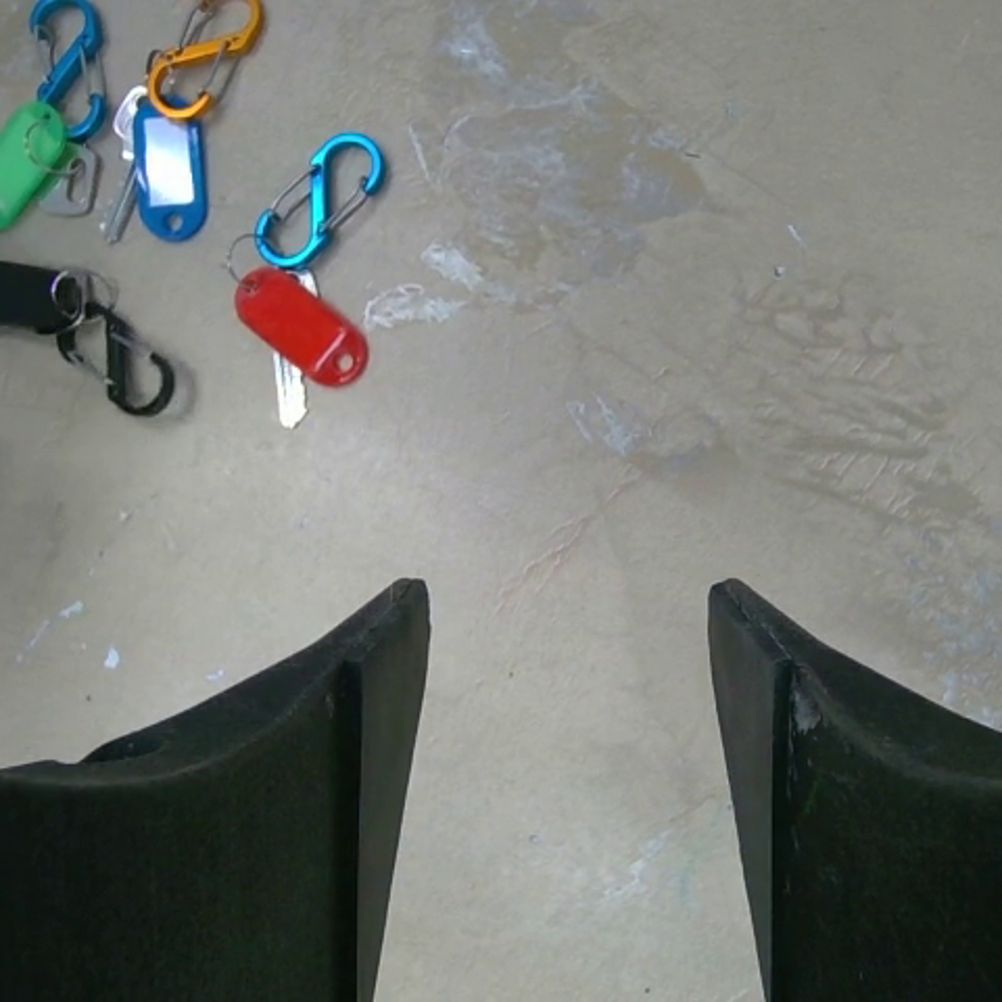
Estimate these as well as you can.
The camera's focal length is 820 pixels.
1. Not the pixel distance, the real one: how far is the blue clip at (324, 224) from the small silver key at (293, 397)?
Just about 57 millimeters.
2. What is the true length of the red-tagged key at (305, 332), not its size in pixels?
50 millimeters end to end.
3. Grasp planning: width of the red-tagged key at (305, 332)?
22 millimeters or so.
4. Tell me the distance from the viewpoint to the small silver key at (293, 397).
Maybe 269 millimeters.
